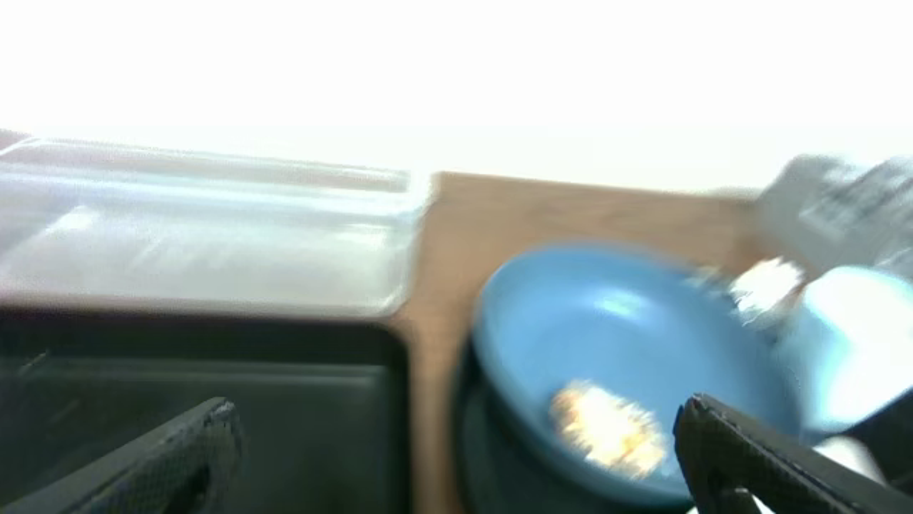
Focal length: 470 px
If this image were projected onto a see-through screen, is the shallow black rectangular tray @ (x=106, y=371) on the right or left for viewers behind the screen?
right
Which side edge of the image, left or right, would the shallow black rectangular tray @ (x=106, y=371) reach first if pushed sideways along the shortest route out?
left
